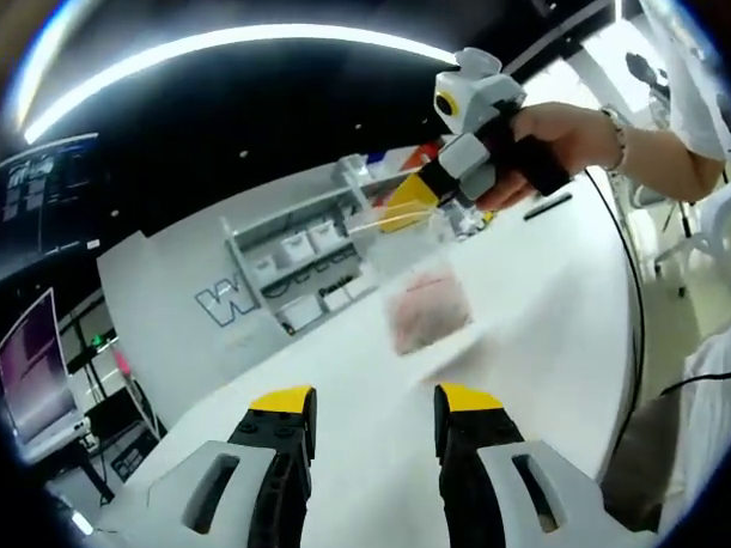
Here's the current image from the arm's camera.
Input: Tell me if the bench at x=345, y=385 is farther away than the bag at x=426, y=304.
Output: yes
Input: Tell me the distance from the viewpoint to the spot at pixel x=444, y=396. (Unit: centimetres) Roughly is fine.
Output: 9 centimetres
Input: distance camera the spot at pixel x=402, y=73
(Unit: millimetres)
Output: 2862 millimetres
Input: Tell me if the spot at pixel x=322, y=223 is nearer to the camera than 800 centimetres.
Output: yes
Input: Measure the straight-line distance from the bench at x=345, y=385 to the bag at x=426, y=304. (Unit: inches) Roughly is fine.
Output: 7 inches
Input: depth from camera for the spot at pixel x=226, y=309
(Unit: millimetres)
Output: 2800 millimetres
